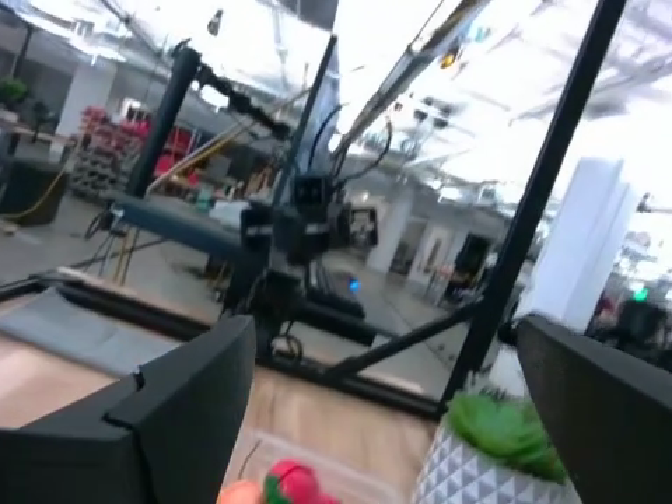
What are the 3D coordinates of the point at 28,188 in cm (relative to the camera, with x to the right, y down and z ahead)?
(-220.1, -45.6, 328.4)

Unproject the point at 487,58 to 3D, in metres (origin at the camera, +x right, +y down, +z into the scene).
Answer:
(1.502, -1.915, 4.436)

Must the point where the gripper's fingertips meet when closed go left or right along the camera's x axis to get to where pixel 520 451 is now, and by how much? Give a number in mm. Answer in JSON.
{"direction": "right", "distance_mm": 155}

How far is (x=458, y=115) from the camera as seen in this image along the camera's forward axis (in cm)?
494.9

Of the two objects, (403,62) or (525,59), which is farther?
(525,59)

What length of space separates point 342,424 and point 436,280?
14.267 ft

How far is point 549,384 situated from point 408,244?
16.165ft

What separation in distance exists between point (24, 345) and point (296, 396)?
0.36 meters

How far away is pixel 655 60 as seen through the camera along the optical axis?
369.2 centimetres

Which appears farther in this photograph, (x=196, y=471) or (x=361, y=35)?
(x=361, y=35)

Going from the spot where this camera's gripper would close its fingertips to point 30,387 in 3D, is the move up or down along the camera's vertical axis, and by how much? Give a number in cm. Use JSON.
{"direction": "down", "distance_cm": 12.1}

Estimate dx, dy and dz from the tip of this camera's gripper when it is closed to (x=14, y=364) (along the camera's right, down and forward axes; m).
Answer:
(-0.368, 0.104, 0.395)

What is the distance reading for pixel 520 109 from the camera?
4827mm

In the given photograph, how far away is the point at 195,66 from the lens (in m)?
1.15

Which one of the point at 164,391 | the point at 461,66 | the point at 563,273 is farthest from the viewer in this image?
the point at 461,66

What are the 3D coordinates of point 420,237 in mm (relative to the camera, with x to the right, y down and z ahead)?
(923, -158, 4915)

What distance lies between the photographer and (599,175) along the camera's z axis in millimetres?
3868

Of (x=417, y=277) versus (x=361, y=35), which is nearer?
(x=361, y=35)

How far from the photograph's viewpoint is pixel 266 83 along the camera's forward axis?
15.132 feet

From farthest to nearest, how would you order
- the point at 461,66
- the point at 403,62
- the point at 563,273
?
the point at 461,66, the point at 563,273, the point at 403,62

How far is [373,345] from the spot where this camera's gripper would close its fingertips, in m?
0.90

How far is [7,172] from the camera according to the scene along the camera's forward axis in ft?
10.38

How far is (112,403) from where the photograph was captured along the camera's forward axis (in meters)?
0.06

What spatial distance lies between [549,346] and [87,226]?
414.9cm

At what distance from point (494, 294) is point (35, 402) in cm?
69.3

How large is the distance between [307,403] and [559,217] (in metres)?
3.93

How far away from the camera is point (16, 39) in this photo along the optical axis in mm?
4043
